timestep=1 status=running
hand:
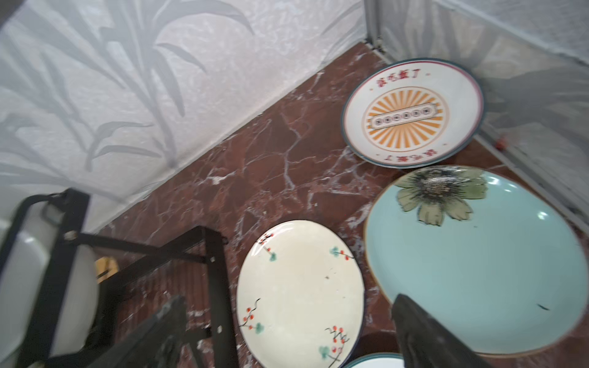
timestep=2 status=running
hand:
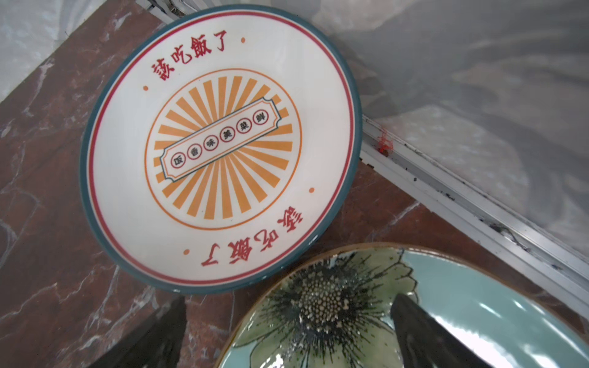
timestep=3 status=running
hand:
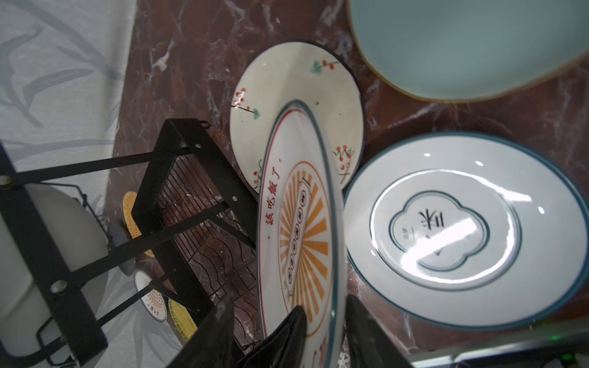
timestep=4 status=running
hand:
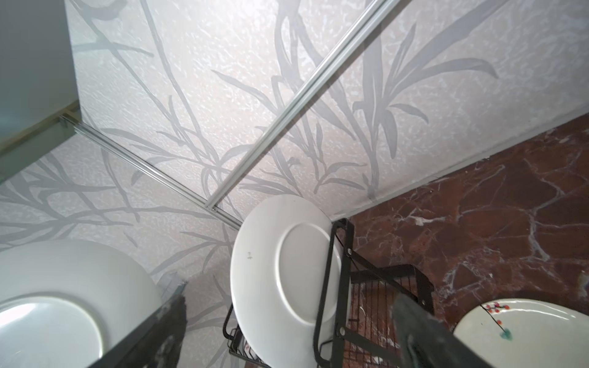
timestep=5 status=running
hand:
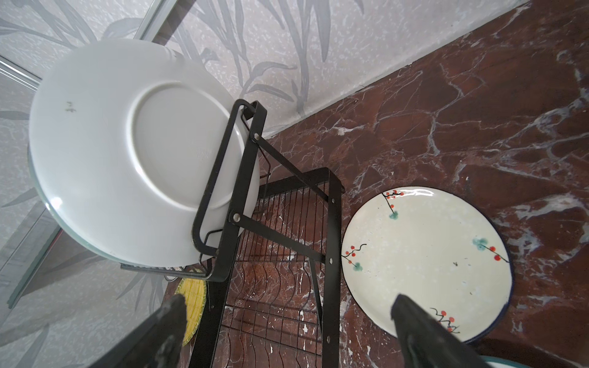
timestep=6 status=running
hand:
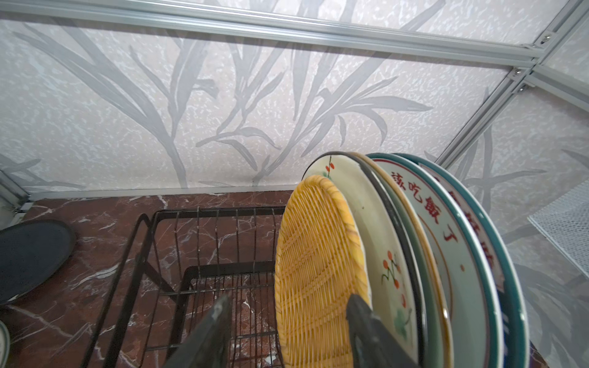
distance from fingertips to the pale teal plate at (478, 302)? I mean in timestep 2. The Euclidean distance from the gripper fingertips to the pale teal plate at (478, 302) is 9.8 centimetres.
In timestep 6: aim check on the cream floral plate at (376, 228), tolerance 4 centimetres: No
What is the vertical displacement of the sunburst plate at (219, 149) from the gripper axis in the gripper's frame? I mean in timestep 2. For the arm to point straight at the sunburst plate at (219, 149), its up/down shift in the gripper's own frame is 3.9 centimetres up.
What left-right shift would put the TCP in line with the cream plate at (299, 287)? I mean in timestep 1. Measured sideways from the fingers, the position of the cream plate at (299, 287) is 1.6 centimetres right.
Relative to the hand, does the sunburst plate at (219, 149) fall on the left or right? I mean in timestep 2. Relative to the gripper, the sunburst plate at (219, 149) is on the left.
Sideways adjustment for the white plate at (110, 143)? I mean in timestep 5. The left-right offset of the white plate at (110, 143) with respect to the end effector is 12.6 centimetres left.
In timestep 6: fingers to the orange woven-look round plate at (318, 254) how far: The straight-line distance between the gripper tips and the orange woven-look round plate at (318, 254) is 8.7 centimetres.
